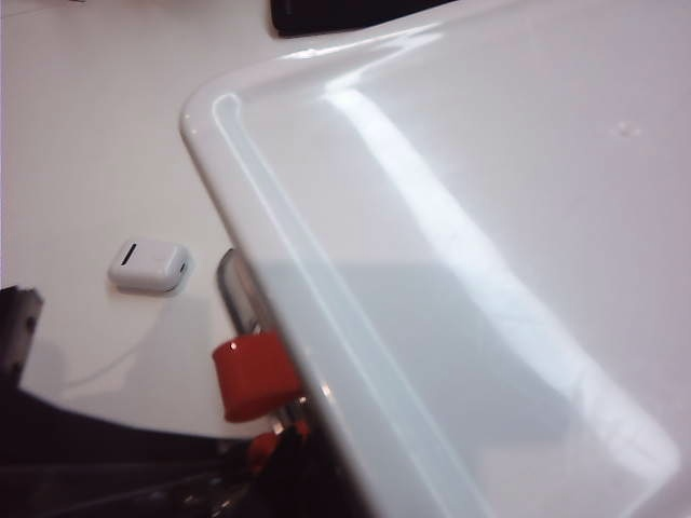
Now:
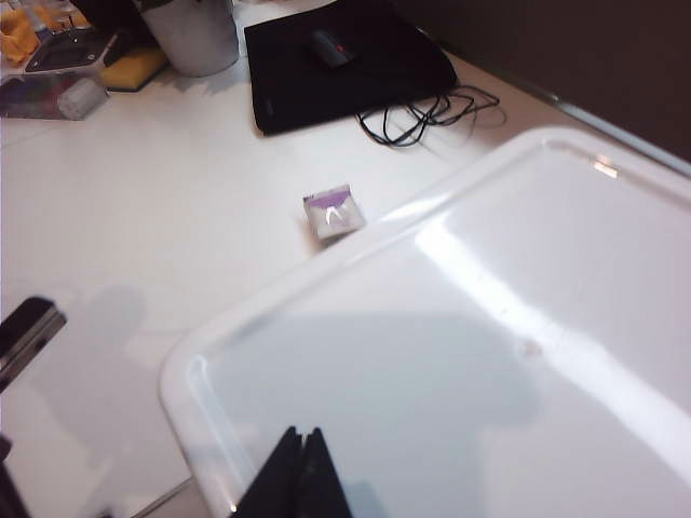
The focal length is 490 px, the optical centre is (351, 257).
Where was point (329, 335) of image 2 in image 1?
[395, 97]
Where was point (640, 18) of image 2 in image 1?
out of view
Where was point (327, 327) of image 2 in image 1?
[393, 90]
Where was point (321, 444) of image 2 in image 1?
on the gripper
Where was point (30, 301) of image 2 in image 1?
on the gripper
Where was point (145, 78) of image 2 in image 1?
out of view
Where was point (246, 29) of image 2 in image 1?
out of view
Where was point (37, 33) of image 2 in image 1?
out of view
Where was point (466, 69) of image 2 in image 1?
out of view
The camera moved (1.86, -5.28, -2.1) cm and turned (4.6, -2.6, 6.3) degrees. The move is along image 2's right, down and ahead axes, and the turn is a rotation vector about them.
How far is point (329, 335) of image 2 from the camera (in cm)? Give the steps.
Same point in image 1: (395, 97)
Lens distortion: small
With the camera's turn undone = (395, 97) rotated by (-4.6, 2.6, -6.3) degrees = (401, 134)
Disparity in y = 134 - 335 = -201 px
Pixels from centre = 134 - 257 = -123 px
Depth = (focal length × move down - pixels from centre × move ahead) / disparity = (490 × (-5.28) - (-123) × (-2.1)) / (-201) = (-2587.2 - 258.3) / (-201) = -2845.5 / (-201) = 14.2 cm
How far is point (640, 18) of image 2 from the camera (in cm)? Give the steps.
Same point in image 1: out of view, so can't triangulate
Depth ≈ 45.6 cm
